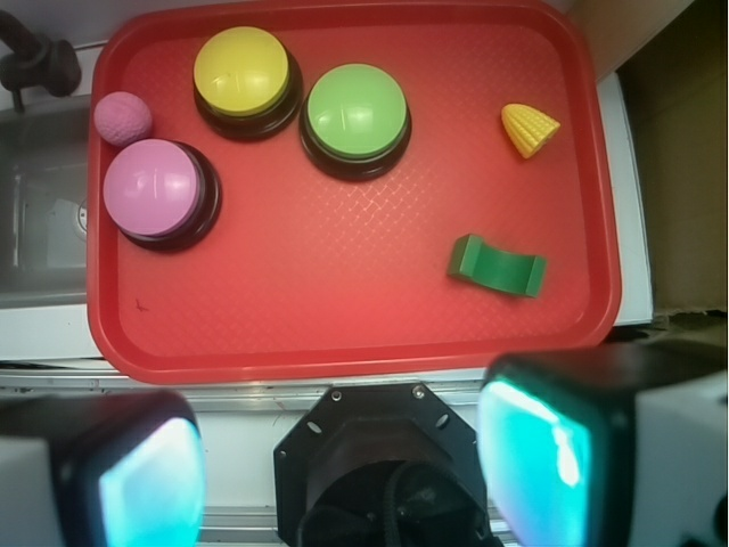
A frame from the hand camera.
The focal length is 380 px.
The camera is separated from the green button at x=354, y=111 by 0.269 m.
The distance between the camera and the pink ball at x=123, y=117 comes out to 0.271 m.
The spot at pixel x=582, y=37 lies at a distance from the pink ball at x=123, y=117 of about 0.375 m.
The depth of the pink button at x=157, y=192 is 0.261 m.
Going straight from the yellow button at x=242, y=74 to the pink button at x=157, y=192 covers 0.105 m.
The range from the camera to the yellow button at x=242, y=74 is 0.267 m.
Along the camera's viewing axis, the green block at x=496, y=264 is 0.287 m out.
